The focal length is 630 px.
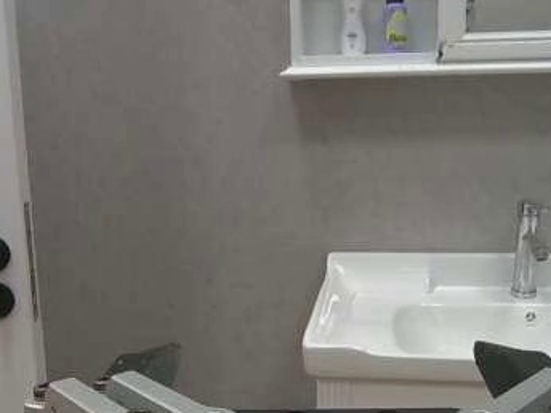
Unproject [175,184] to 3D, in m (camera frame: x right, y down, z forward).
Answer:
(-0.040, -0.009, 0.255)

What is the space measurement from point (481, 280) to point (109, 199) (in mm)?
152

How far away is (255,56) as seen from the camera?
0.243 metres

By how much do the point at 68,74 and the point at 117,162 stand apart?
4.1 centimetres

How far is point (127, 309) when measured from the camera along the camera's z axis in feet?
0.875

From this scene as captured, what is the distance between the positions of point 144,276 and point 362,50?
0.413ft

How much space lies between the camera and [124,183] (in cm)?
25.8

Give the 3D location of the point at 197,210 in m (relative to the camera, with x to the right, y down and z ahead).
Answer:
(-0.031, 0.002, 0.255)

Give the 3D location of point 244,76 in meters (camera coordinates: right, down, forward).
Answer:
(-0.012, -0.051, 0.245)

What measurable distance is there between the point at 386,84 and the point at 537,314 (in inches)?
3.96

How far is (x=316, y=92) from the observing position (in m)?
0.241

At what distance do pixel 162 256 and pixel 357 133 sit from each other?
0.094m

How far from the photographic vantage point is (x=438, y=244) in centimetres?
24.3

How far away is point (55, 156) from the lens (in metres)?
0.261

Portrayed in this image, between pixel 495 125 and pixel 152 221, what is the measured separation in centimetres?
14.0

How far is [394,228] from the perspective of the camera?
245 millimetres

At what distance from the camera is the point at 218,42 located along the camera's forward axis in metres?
0.245

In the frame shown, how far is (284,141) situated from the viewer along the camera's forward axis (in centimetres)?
24.6
